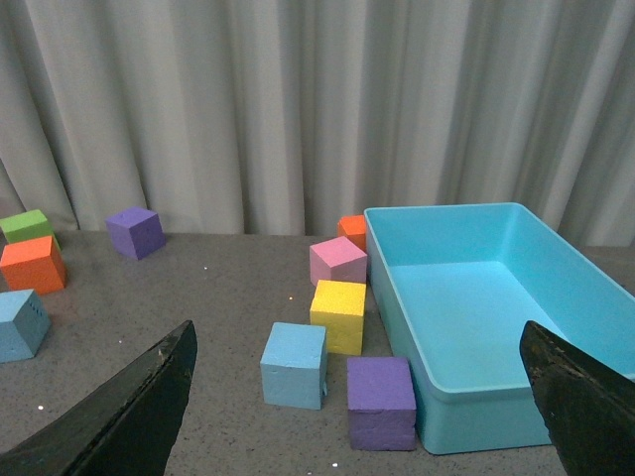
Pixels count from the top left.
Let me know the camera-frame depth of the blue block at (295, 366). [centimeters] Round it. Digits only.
38
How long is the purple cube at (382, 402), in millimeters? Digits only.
83
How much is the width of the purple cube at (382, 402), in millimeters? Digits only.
56
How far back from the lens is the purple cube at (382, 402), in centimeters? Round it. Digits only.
34
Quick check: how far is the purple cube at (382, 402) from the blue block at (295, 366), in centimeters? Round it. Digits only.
9
